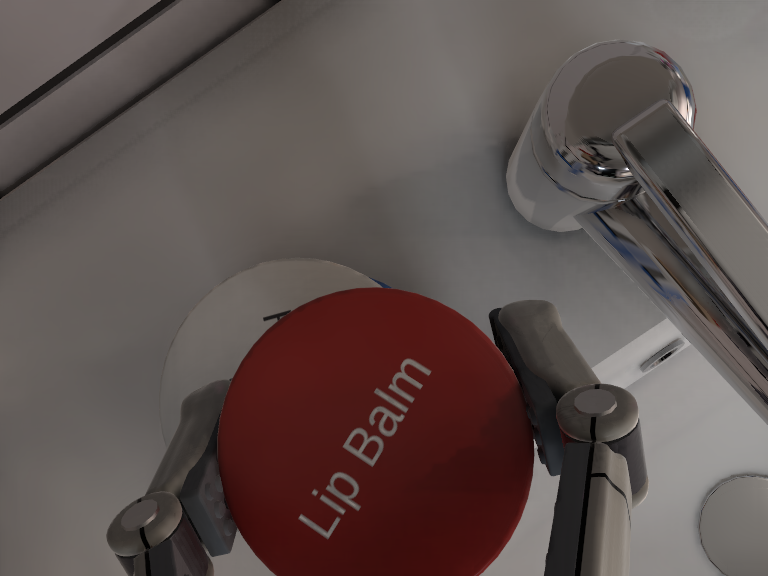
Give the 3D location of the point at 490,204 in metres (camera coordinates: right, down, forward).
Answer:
(0.047, -0.037, 0.285)

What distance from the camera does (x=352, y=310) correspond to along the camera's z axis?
0.374 ft

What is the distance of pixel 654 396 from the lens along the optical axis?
35.7cm

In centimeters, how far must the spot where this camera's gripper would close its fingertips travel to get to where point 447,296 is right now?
16.0

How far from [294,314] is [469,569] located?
2.08 inches

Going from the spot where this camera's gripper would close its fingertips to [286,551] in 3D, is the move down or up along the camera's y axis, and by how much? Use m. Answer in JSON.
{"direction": "down", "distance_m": 0.022}

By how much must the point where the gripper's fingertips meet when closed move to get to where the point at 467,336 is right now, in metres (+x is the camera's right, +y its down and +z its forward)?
(0.017, -0.015, -0.016)

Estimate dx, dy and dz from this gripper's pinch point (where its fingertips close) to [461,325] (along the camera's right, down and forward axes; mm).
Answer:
(16, -17, -16)

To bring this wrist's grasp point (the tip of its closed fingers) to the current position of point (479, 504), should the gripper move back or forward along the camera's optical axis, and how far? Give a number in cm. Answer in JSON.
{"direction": "back", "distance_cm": 1.9}

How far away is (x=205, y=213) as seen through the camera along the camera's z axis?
0.30 m

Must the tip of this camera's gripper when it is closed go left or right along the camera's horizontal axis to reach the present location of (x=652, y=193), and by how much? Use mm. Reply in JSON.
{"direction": "right", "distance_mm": 78}

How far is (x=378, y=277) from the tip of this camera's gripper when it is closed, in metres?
0.16

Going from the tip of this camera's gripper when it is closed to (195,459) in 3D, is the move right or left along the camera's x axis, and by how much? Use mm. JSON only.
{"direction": "left", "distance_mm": 31}

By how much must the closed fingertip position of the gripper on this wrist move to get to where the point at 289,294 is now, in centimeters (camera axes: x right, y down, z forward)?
(-2.4, -2.2, 5.1)

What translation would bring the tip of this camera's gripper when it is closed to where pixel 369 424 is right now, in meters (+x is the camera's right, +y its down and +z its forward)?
(0.000, 0.000, -0.016)

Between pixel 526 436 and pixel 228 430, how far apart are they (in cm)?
5.2

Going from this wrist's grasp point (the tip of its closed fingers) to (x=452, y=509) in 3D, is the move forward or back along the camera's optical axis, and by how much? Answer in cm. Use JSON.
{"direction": "back", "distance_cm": 1.9}

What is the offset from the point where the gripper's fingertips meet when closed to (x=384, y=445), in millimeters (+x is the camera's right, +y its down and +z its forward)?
(2, 4, -16)

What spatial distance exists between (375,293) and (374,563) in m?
0.05

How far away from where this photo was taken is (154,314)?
11.71 inches
